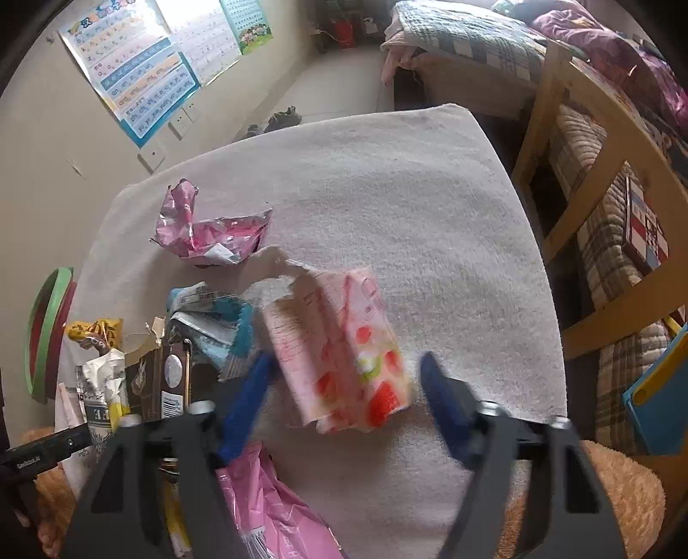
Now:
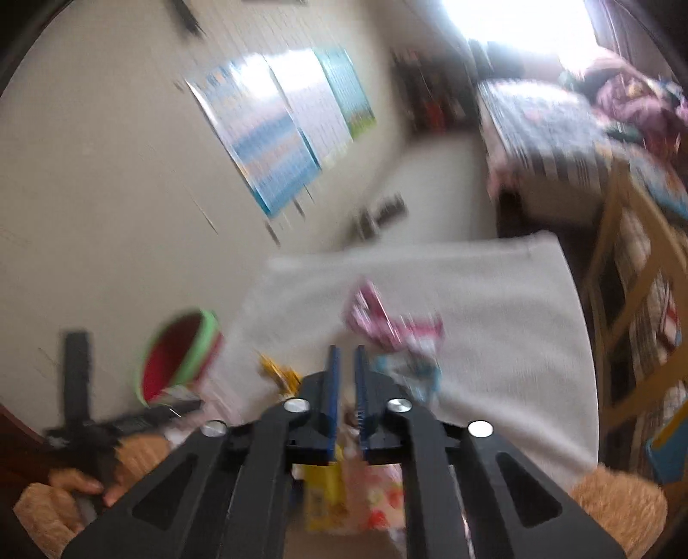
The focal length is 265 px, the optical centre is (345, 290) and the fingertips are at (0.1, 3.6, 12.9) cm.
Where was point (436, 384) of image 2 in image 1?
[240, 326]
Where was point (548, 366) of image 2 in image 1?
[462, 271]
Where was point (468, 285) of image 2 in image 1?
[328, 159]
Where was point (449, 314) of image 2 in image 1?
[292, 202]
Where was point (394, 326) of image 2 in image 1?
[196, 230]
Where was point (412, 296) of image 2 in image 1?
[249, 187]
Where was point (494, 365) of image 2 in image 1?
[360, 275]
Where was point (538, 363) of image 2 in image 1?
[443, 267]
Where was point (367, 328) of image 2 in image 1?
[167, 241]
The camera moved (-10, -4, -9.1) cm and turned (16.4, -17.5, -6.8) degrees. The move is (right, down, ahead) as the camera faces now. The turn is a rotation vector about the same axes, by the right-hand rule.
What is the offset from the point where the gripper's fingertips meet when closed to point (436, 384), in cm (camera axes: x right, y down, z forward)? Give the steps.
Same point in image 1: (240, 326)
Lens distortion: too large to triangulate
Depth by eye ≈ 22.9 cm
Right of the camera ≈ 8.6 cm
Down from the camera ≈ 8.9 cm
From the fingertips = (right, down, depth) − fingertips = (8.6, 8.9, 22.9) − (0.1, 3.6, 12.9) = (8.5, 5.3, 10.0) cm
Between the fingers? no
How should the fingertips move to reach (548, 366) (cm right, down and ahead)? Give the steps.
Same point in image 1: (462, 271)
Lens distortion: too large to triangulate
Depth by eye ≈ 20.8 cm
Right of the camera ≈ 21.4 cm
Down from the camera ≈ 8.0 cm
From the fingertips = (right, down, depth) − fingertips = (21.4, 8.0, 20.8) − (0.1, 3.6, 12.9) = (21.3, 4.4, 7.9) cm
Between the fingers? no
